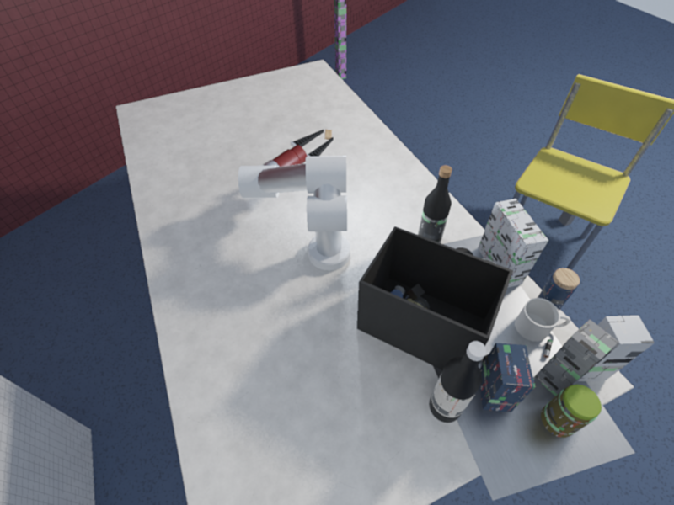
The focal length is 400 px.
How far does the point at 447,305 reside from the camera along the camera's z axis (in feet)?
3.670

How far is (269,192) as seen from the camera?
4.009 feet

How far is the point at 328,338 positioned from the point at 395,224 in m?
0.471

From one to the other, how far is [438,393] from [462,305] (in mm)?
315

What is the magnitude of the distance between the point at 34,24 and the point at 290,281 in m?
2.107

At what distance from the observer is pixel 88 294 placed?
83.91 inches

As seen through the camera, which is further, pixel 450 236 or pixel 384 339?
pixel 450 236

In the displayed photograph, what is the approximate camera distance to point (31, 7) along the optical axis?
202.8cm

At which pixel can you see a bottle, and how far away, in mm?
(436, 208), 1096 mm

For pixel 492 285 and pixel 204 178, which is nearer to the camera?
pixel 492 285

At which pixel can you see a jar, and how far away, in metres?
[559,287], 1.002 metres

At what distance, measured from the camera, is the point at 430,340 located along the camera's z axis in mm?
929

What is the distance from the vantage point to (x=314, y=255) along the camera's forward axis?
1.202m

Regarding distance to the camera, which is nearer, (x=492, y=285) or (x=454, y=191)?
(x=492, y=285)

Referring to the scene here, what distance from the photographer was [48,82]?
7.335ft

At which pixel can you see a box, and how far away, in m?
[505, 377], 0.826 m

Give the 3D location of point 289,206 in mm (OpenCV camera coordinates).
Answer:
(-166, -160, 1389)

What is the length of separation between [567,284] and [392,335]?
45.2 cm

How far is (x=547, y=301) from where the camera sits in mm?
1037

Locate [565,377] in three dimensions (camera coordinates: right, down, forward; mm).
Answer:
(514, 281, 895)
